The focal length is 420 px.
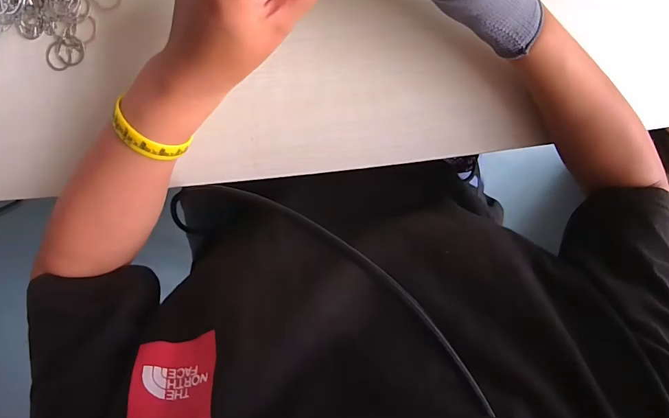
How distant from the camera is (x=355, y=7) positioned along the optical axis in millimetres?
277

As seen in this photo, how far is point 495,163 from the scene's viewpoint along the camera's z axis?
1.24 meters

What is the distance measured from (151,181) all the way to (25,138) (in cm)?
14.3

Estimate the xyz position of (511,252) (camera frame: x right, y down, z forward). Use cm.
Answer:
(12.0, 3.2, 26.9)

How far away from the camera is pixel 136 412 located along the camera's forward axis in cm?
20.4

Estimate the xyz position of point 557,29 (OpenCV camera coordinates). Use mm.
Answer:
(159, -115, 244)

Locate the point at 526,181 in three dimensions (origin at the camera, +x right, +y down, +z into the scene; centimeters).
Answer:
(61.2, -6.7, 124.7)

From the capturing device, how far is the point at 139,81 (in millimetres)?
241

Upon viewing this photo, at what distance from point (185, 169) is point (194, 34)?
0.436 ft

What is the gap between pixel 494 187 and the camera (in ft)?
4.01

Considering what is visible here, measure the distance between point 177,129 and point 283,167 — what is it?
10.1 cm

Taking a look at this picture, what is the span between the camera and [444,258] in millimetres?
269

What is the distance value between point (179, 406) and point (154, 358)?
38 millimetres

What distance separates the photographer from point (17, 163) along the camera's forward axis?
30.3cm

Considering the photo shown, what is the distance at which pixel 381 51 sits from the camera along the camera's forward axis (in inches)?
11.69

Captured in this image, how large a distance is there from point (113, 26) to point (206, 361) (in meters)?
0.25

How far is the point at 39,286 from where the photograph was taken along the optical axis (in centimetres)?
26.8
